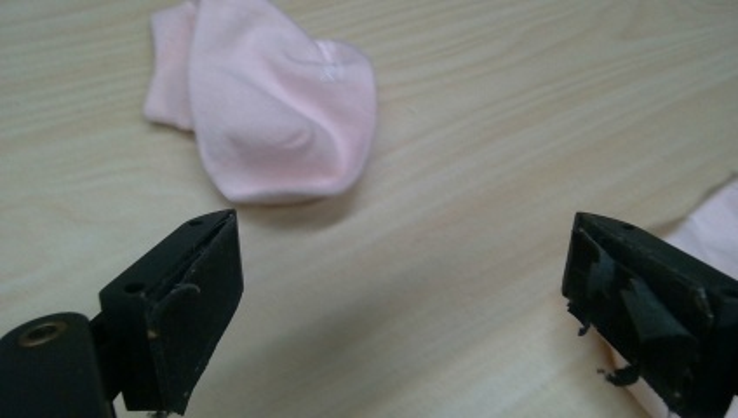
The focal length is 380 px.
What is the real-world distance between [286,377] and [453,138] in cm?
13.1

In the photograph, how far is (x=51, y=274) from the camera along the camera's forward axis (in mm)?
137

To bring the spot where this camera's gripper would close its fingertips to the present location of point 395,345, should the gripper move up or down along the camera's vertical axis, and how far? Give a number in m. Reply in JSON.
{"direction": "down", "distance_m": 0.045}

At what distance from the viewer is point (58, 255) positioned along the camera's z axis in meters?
0.140

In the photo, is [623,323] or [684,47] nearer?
[623,323]

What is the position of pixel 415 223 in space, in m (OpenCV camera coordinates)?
(0.020, 0.006, 0.167)

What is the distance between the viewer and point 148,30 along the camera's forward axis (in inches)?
7.31

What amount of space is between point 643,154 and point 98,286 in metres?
0.266

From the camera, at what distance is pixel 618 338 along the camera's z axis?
0.248 feet

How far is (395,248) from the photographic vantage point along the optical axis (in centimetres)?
16.1

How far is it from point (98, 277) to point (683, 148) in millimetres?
295

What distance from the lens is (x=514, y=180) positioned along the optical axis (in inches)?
7.28

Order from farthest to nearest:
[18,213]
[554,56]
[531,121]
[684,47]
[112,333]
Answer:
[684,47] > [554,56] > [531,121] > [18,213] > [112,333]

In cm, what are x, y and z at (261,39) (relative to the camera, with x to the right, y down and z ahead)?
(-4.6, -7.3, 16.2)

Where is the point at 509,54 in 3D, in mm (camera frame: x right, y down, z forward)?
(82, -90, 220)

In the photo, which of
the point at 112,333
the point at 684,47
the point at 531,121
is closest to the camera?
the point at 112,333

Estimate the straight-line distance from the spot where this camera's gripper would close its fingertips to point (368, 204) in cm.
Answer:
5.5

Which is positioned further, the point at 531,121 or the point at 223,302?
the point at 531,121

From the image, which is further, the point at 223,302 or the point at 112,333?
the point at 223,302

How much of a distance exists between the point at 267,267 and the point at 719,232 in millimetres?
221

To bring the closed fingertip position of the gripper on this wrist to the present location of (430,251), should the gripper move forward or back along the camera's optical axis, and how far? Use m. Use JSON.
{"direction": "forward", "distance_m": 0.050}

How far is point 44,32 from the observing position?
0.576 ft

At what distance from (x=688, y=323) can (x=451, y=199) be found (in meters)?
0.116

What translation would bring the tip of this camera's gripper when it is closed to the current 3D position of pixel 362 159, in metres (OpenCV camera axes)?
(-0.012, -0.029, 0.047)

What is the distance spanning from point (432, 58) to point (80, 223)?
0.183 meters

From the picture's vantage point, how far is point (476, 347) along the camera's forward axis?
151 mm

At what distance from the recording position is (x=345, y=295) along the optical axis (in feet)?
0.495
